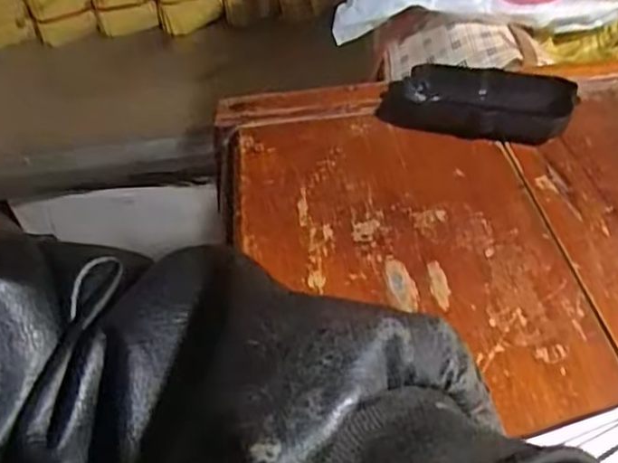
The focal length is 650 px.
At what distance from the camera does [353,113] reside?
1.503ft

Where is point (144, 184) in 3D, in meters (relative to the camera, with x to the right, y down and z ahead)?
(-0.306, -0.088, 1.214)

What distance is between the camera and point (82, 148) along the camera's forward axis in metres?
1.141

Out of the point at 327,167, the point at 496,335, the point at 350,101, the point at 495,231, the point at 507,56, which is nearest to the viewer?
the point at 496,335

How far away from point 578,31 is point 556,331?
39.0 centimetres

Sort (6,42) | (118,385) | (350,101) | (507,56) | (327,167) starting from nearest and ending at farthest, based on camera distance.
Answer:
(118,385) → (327,167) → (350,101) → (507,56) → (6,42)

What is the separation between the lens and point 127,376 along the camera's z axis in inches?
8.72

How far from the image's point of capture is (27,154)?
118.9 cm

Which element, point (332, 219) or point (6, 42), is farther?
point (6, 42)

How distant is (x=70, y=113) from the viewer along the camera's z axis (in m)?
1.330

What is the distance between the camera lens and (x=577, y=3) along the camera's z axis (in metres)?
0.571

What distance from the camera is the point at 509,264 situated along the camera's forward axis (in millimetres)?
352

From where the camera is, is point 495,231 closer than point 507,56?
Yes

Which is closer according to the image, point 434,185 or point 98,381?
point 98,381

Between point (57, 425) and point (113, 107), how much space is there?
1.178 metres

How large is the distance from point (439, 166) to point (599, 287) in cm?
12.6

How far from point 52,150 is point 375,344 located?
112.0 cm

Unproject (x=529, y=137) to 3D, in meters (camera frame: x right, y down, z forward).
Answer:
(0.145, -0.062, 0.421)

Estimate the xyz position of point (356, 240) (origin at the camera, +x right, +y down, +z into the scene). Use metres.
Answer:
(0.028, 0.005, 0.371)

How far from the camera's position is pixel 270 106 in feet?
1.498

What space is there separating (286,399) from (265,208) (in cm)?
24.0

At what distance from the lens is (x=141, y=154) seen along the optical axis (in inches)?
43.56

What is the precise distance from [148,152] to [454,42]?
655mm
